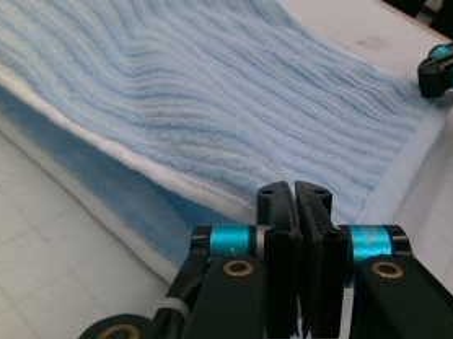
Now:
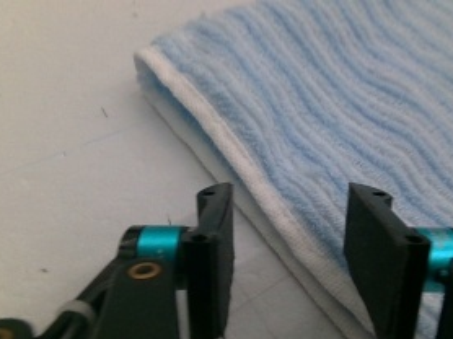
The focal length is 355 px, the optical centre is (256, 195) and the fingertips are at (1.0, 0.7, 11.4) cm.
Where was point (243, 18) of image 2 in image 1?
[15, 2]
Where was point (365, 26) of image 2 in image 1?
[130, 18]
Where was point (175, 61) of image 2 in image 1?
out of view
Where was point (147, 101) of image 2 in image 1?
out of view
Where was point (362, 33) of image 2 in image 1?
[127, 22]
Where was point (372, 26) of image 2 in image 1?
[135, 19]
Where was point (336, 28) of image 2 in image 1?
[105, 11]
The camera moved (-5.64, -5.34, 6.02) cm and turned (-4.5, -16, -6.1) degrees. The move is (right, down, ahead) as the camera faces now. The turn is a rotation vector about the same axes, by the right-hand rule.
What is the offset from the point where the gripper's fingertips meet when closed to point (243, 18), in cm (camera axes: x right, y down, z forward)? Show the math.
Match in image 1: (15, 2)
Lens distortion: small
Without the rotation = (15, 2) rotated by (4.5, 16, 6.1) degrees = (152, -26)
Shift in x = 152 - 243 = -91 px
Pixels from centre = 152 - 256 = -104 px
Depth = (focal length · move right - pixels from centre · move ahead) / shift = (355 · (-5.64) - (-104) · 6.02) / (-91) = (-2002.2 - (-626.08)) / (-91) = -1376.12 / (-91) = 15.1 cm
Right of the camera = (x - centre x) · depth / focal length = (243 - 256) · 15.1 / 355 = -0.6 cm
Down from the camera = (y - centre y) · depth / focal length = (18 - 195) · 15.1 / 355 = -7.5 cm
Offset = (right, down, depth) - fingertips = (-0.6, -7.5, 15.1) - (1.0, 0.7, 11.4) = (-1.6, -8.2, 3.7) cm
Is that point where the fingertips would close? no
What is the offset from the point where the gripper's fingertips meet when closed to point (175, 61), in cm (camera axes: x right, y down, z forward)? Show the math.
Match in image 1: out of view, so can't triangulate
Depth ≈ 14.7 cm
Right of the camera = (x - centre x) · depth / focal length = (175 - 256) · 14.7 / 355 = -3.4 cm
Down from the camera = (y - centre y) · depth / focal length = (61 - 195) · 14.7 / 355 = -5.5 cm
Offset = (right, down, depth) - fingertips = (-3.4, -5.5, 14.7) - (1.0, 0.7, 11.4) = (-4.4, -6.2, 3.3) cm
Is that point where the fingertips would close? no
